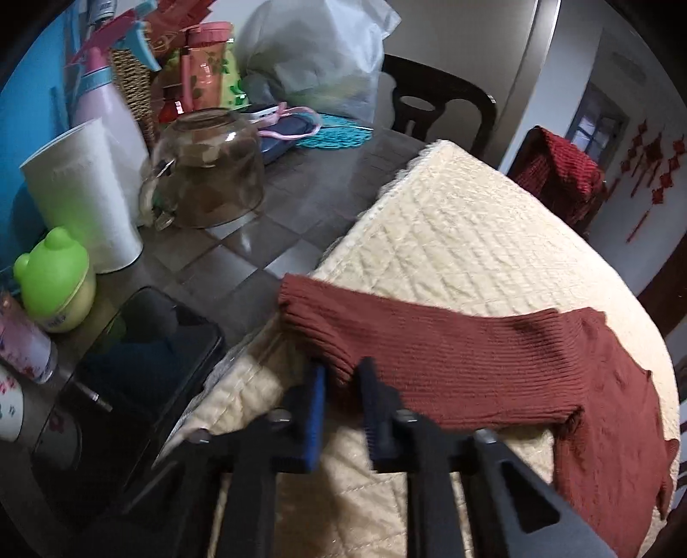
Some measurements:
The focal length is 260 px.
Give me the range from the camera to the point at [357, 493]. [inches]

3.8 inches.

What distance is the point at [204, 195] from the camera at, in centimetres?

Estimated at 18.5 centimetres.

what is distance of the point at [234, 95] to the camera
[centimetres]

That's 34.7 centimetres.

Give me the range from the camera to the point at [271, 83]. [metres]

It's 0.400 metres away.

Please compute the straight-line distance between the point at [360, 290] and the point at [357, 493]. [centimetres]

Straight line: 11.9 centimetres.

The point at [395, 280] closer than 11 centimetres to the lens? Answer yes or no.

no

